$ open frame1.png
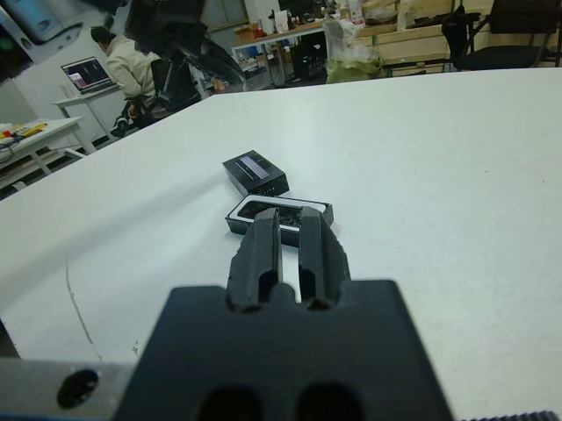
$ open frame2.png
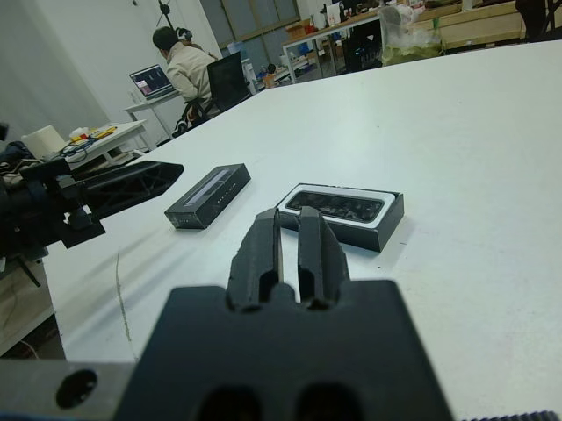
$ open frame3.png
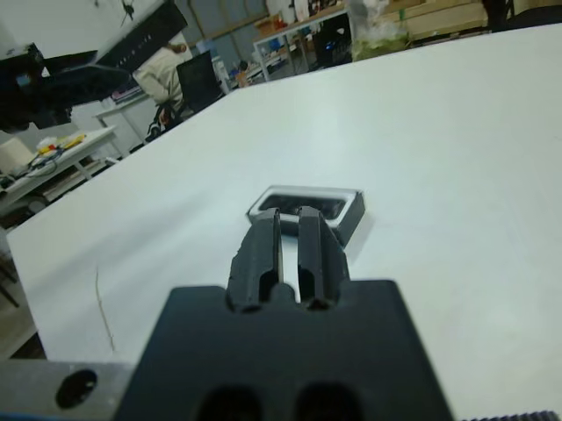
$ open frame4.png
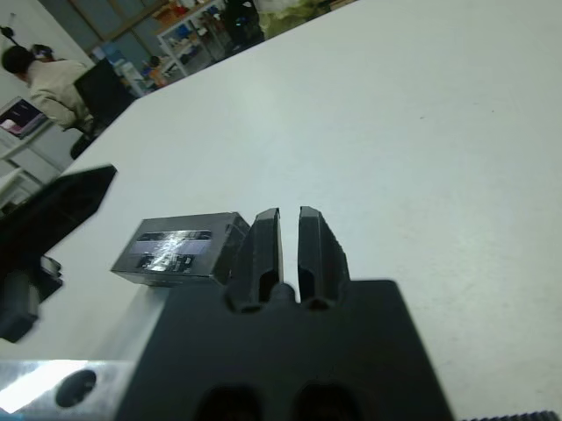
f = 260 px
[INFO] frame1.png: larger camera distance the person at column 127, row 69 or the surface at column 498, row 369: The person at column 127, row 69.
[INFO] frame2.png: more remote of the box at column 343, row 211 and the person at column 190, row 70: The person.
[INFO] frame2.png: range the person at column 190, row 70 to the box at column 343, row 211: 239 centimeters.
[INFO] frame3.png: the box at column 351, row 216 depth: 22 centimeters.
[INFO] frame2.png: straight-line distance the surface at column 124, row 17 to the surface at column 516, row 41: 408 centimeters.
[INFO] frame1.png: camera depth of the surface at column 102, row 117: 249 centimeters.
